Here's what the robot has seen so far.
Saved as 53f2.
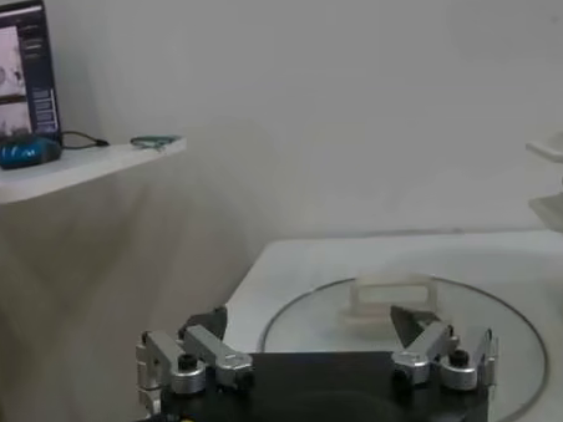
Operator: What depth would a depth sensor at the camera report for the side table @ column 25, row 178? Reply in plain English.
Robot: It's roughly 15 inches from the lens.
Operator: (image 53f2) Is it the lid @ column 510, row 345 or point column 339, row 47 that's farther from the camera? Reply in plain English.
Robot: Point column 339, row 47 sits farther back.
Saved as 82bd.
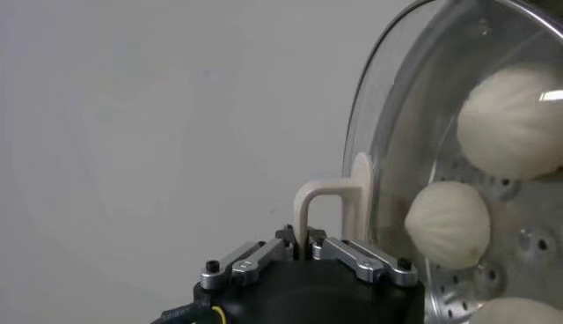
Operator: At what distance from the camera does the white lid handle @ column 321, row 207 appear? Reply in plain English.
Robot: 20 inches.
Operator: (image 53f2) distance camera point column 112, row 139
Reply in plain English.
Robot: I'd estimate 32 inches.
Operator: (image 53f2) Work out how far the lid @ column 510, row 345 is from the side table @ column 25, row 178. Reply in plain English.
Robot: Estimated: 19 inches.
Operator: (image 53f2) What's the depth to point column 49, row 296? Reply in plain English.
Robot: It's about 38 inches away.
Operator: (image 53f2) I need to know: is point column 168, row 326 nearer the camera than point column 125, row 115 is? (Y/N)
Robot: N
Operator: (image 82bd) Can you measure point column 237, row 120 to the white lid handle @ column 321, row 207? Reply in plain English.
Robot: 8 inches or so.
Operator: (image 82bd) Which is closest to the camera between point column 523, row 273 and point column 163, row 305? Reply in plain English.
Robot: Point column 523, row 273 is nearer.
